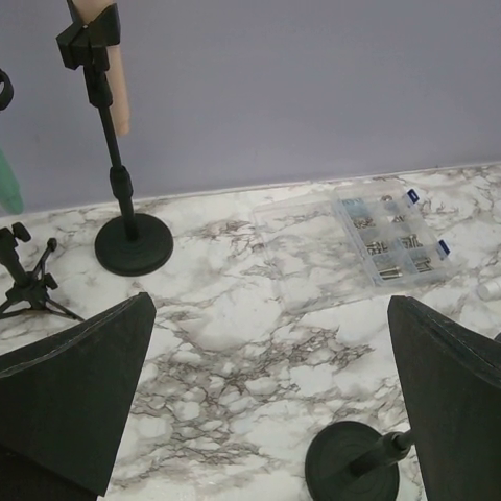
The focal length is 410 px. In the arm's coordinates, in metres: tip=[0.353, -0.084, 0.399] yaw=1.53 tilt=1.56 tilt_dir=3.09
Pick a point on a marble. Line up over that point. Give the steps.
Marble: pixel (244, 378)
Spot straight below the gripper: (224, 492)
Error right in the picture ≈ 0.013 m
Error up in the picture ≈ 0.128 m
Picture right, in the arm's axes = (cos(yaw), sin(yaw)) = (cos(1.53), sin(1.53)) = (0.041, 0.999)
Picture up, in the arm's axes = (-sin(yaw), cos(yaw)) = (-0.999, 0.041)
Move = error right * picture right + error up * picture up = 0.013 * (0.041, 0.999) + 0.128 * (-0.999, 0.041) = (-0.127, 0.018) m
Target = tip + move = (0.353, -0.084) + (-0.127, 0.018) = (0.226, -0.066) m
Distance to move = sqrt((-0.127)^2 + 0.018^2) = 0.128 m
Lined up before moving (within 0.02 m)? 0.128 >= 0.02, so no
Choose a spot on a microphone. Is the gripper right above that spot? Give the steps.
Microphone: pixel (122, 115)
Spot straight below the gripper: (224, 492)
Error right in the picture ≈ -0.161 m
Error up in the picture ≈ 0.345 m
Picture right, in the arm's axes = (cos(yaw), sin(yaw)) = (cos(1.53), sin(1.53)) = (0.041, 0.999)
Picture up, in the arm's axes = (-sin(yaw), cos(yaw)) = (-0.999, 0.041)
Move = error right * picture right + error up * picture up = -0.161 * (0.041, 0.999) + 0.345 * (-0.999, 0.041) = (-0.351, -0.147) m
Target = tip + move = (0.353, -0.084) + (-0.351, -0.147) = (0.002, -0.231) m
Distance to move = sqrt((-0.351)^2 + (-0.147)^2) = 0.381 m
Lined up (within 0.02 m)? 0.381 >= 0.02, so no
